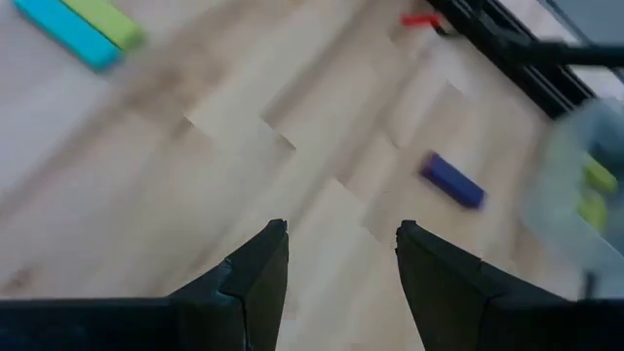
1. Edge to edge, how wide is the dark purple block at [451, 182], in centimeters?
2.6 centimeters
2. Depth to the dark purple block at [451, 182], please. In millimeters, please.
322 millimeters
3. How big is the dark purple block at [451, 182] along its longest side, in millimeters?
77 millimeters
